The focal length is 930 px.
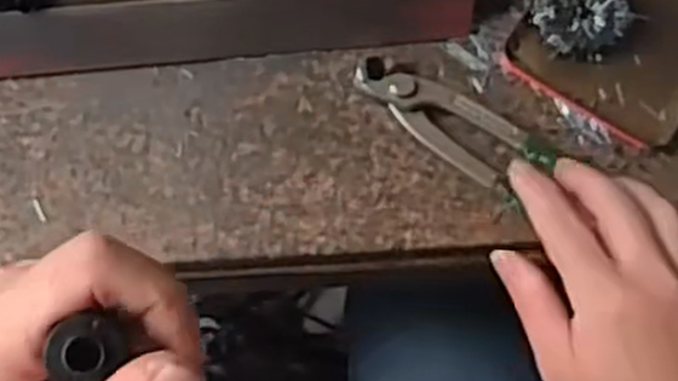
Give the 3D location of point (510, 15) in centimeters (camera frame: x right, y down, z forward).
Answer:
(9.5, -9.8, 53.5)

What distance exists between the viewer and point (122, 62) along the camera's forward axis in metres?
0.500

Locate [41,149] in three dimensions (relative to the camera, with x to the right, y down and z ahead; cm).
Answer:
(-15.8, -2.2, 48.5)

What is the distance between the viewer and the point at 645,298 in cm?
38.0

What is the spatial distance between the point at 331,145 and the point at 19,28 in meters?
0.176

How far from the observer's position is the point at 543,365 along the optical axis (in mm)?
405

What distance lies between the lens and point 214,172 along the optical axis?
492 millimetres

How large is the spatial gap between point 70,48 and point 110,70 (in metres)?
0.025

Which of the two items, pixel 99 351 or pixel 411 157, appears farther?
pixel 411 157

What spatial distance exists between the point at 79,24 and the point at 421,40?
18.8cm

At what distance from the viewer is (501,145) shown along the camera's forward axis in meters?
0.511

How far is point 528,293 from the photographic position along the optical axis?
0.413 meters

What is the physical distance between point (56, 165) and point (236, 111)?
10.1 centimetres

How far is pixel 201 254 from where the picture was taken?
478mm

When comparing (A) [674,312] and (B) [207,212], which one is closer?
(A) [674,312]

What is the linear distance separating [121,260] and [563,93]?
0.356 meters

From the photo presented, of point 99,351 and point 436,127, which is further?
point 436,127

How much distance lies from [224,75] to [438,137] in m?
0.121

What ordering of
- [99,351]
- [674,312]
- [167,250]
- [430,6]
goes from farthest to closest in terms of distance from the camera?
[430,6] → [167,250] → [674,312] → [99,351]

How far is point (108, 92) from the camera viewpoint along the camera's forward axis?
1.635ft

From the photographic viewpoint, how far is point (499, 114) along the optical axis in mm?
512

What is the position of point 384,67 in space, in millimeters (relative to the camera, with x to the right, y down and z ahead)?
(24, -66, 506)

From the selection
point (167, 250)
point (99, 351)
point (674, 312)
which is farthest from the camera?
point (167, 250)
